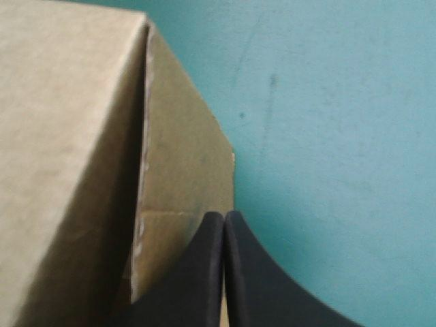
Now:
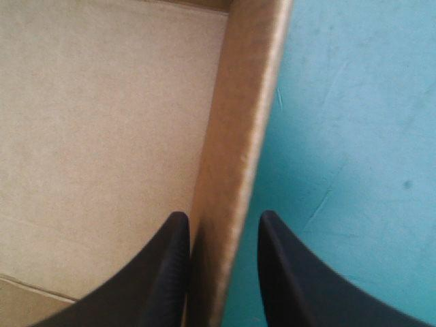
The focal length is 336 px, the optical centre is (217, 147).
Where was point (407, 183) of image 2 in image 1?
[242, 114]
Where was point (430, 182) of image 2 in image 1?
[255, 110]
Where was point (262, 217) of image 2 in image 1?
on the gripper
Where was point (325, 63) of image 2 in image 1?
[183, 58]
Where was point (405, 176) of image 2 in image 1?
[240, 110]
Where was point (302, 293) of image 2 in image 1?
on the gripper
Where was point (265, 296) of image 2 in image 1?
on the gripper
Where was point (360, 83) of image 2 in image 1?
[204, 65]
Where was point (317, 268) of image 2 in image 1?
on the gripper
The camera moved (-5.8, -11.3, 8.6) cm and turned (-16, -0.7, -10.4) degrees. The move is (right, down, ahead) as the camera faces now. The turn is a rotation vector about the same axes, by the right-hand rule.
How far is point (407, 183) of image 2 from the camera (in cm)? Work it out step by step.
Match in image 1: (242, 114)
Lens distortion: small
With the camera's turn undone = (242, 114) rotated by (16, 0.7, 10.4) degrees = (263, 20)
Disparity in y = 20 - 183 = -163 px
Pixels from centre = 20 - 147 = -127 px
Depth = (focal length · move down - pixels from centre · move ahead) / disparity = (336 · (-11.3) - (-127) · 8.6) / (-163) = (-3796.8 - (-1092.2)) / (-163) = -2704.6 / (-163) = 16.6 cm
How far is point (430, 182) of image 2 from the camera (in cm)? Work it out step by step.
Match in image 1: (255, 110)
Lens distortion: small
With the camera's turn undone = (255, 110) rotated by (16, 0.7, 10.4) degrees = (277, 18)
Disparity in y = 18 - 182 = -164 px
Pixels from centre = 18 - 147 = -129 px
Depth = (focal length · move down - pixels from centre · move ahead) / disparity = (336 · (-11.3) - (-129) · 8.6) / (-164) = (-3796.8 - (-1109.4)) / (-164) = -2687.4 / (-164) = 16.4 cm
